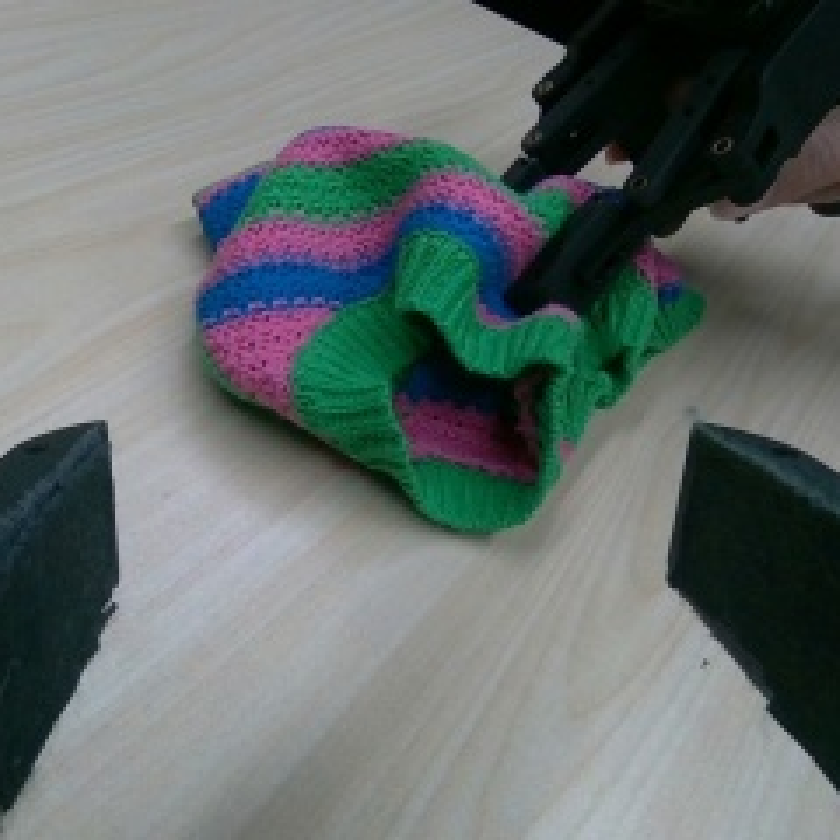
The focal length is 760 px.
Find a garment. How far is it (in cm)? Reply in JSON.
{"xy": [376, 316], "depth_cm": 19.4}
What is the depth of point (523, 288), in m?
0.212
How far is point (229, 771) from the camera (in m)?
0.145
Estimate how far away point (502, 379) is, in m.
0.205
